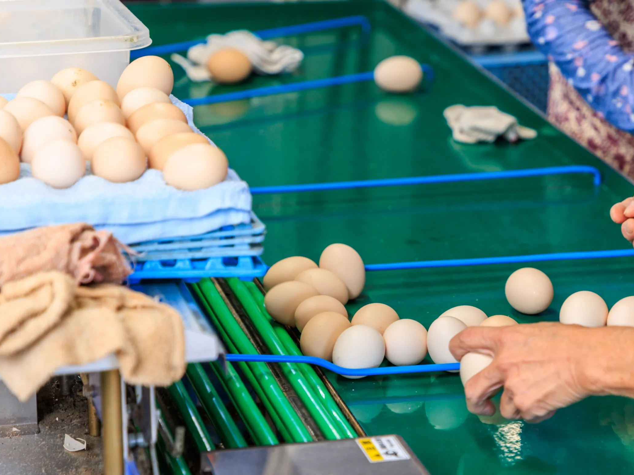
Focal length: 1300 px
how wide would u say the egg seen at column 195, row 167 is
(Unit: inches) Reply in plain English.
The egg seen at column 195, row 167 has a width of 1.5 in.
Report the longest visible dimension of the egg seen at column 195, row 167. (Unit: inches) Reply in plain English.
At full length, the egg seen at column 195, row 167 measures close to 2.2 in.
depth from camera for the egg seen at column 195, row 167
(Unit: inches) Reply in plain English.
The distance between the lens and the egg seen at column 195, row 167 is 42.9 in.
